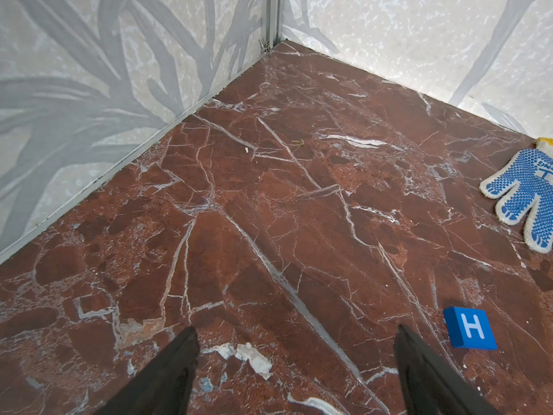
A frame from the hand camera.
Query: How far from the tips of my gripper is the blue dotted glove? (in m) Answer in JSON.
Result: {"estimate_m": 0.430}
